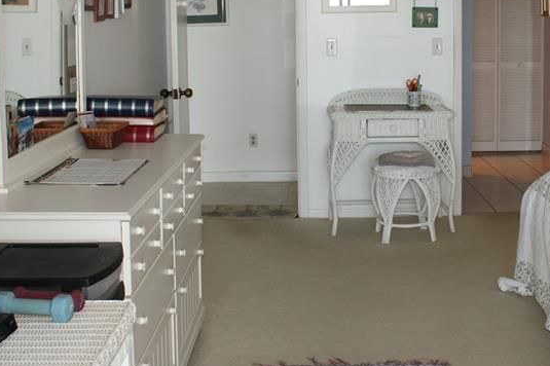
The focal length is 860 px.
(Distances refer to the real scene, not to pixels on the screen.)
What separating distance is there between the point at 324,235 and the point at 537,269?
1679 millimetres

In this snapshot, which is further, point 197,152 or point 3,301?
point 197,152

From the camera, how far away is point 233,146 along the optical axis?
22.4 ft

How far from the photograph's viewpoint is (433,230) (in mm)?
5059

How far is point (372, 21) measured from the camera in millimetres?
5430

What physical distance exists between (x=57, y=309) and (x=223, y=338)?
75.3 inches

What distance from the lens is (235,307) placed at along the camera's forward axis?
403 cm

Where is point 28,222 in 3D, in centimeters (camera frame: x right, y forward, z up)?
(-64, 234, -10)

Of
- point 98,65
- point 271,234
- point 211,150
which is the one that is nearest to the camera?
point 98,65

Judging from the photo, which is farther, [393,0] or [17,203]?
[393,0]

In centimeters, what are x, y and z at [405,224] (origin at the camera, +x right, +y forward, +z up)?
(81, 531, -26)

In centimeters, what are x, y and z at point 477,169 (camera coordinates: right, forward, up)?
(173, 726, 12)

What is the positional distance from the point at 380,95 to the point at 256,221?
1.15 m

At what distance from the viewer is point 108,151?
329 cm

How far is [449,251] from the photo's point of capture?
15.9 feet

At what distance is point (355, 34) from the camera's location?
5.45 meters

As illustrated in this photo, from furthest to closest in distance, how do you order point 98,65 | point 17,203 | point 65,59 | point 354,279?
point 354,279
point 98,65
point 65,59
point 17,203

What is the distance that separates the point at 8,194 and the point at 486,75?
6.01m

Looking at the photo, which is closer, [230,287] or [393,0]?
[230,287]

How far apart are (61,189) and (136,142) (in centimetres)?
88

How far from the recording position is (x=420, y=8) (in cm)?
541

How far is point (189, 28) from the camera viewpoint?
6.63 meters

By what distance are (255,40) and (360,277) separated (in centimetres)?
278
